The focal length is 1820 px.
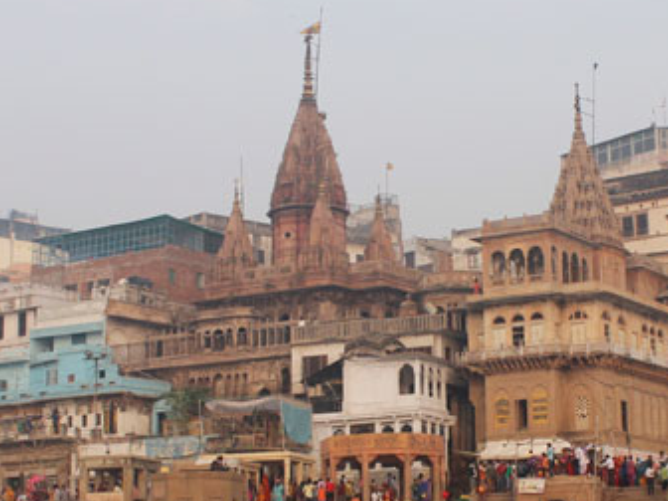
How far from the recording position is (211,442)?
56.7 m

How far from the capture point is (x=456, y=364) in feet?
196

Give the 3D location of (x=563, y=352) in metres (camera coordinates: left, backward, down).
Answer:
(-6.81, -53.66, 3.04)

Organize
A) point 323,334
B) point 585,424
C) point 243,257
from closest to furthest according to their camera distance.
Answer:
point 585,424 → point 323,334 → point 243,257

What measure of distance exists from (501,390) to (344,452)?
602 cm

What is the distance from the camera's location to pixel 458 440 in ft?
195

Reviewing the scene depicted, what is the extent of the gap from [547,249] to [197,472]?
56.4 ft

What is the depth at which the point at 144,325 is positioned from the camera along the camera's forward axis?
70.3m

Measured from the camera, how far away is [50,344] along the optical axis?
6904 cm

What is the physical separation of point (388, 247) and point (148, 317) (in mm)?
9713

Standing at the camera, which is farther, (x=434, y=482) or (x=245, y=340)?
(x=245, y=340)

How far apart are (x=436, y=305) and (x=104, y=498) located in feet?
73.8

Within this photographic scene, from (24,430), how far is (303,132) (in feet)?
69.5

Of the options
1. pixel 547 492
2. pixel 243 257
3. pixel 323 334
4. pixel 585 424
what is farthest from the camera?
pixel 243 257

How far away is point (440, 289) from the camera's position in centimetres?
6713

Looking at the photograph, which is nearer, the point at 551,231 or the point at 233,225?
the point at 551,231

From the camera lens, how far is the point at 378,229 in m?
72.2

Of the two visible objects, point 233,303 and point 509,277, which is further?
point 233,303

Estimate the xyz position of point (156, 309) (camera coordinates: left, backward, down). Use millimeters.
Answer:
(6913, -71636, 2297)

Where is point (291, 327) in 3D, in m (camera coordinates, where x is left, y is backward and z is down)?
(1.53, -65.79, 2.76)

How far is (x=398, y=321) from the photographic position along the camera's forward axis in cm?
6168

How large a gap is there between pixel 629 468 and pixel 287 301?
2475cm

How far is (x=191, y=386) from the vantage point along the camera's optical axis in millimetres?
65799
